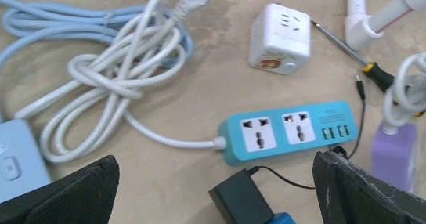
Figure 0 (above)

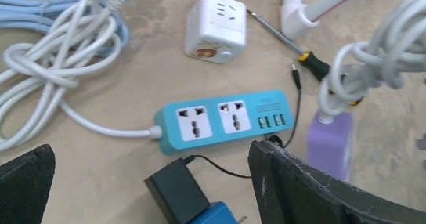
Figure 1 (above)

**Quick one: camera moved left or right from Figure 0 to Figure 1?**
right

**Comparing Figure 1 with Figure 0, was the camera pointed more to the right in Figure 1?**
yes

